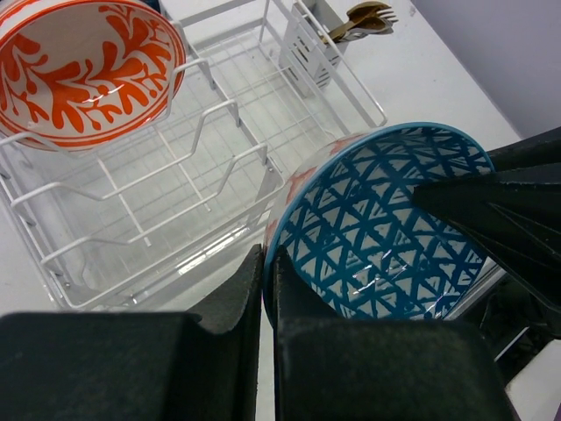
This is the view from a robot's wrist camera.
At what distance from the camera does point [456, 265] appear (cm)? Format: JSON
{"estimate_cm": 17.8}
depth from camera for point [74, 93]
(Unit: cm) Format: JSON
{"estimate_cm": 23.7}
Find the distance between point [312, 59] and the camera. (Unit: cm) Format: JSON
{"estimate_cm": 47.9}
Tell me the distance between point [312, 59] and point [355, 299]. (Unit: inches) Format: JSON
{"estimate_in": 15.5}
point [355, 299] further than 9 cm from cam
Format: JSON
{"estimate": true}
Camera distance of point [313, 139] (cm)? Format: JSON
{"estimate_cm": 53.8}
